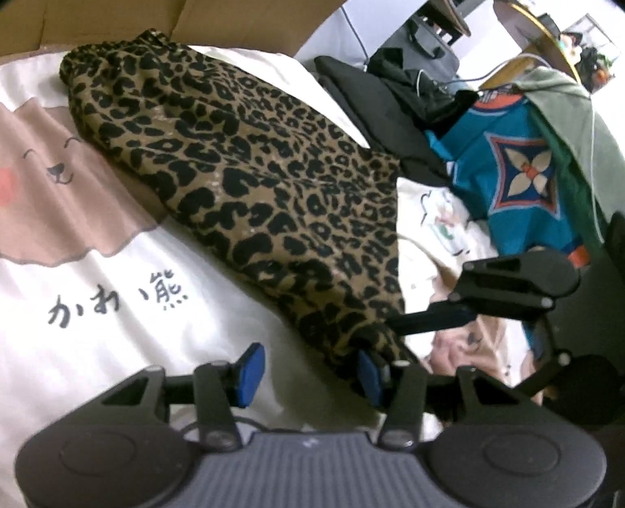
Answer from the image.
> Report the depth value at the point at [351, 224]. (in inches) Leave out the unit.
12.2
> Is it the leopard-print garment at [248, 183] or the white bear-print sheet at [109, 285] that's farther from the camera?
leopard-print garment
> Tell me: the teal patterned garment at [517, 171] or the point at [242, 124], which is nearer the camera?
point at [242, 124]
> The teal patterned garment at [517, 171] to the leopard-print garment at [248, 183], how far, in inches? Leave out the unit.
23.6
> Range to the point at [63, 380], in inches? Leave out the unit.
4.2
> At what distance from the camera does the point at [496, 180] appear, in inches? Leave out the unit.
22.3
